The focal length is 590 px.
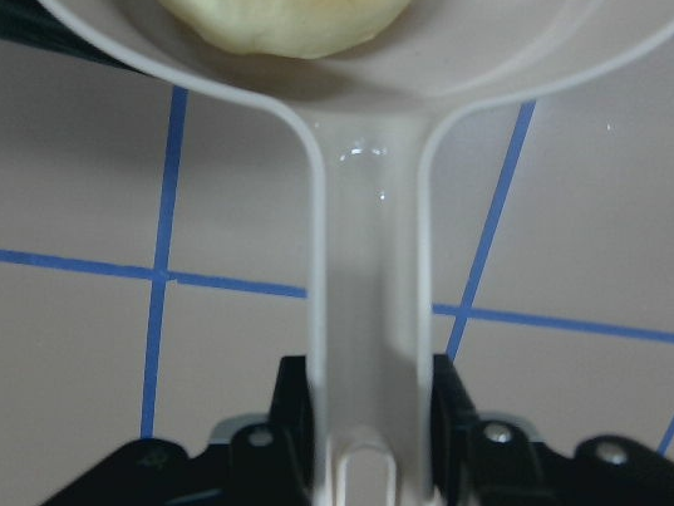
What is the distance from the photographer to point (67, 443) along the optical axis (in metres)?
0.46

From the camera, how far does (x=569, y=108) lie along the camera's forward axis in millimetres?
410

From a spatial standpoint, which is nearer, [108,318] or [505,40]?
[505,40]

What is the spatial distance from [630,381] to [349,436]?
442 millimetres

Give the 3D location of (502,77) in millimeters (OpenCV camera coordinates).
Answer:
(55, -58, 195)

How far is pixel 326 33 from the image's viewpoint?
188 millimetres

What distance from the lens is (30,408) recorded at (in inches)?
17.41

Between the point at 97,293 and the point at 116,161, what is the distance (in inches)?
3.85

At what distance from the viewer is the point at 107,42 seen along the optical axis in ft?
0.47

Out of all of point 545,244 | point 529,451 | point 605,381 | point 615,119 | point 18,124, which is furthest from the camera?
point 605,381

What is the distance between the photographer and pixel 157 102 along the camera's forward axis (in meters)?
0.37

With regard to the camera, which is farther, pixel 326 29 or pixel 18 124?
pixel 18 124

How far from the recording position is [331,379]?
142mm

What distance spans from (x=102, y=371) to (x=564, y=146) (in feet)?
1.23

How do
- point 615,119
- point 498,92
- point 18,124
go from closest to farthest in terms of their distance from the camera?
point 498,92
point 18,124
point 615,119

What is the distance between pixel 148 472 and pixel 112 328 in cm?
35.3

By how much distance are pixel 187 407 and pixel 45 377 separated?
107 mm

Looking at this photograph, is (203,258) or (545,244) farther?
(545,244)

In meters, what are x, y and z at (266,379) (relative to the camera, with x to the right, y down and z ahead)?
(-0.055, 0.099, 0.459)

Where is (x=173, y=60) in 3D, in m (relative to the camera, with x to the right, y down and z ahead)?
(-0.049, -0.058, 0.176)

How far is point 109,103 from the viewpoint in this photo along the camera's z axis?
36.8 centimetres

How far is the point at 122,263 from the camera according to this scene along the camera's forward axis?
0.41 m

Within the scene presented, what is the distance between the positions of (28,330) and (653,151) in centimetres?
46.9
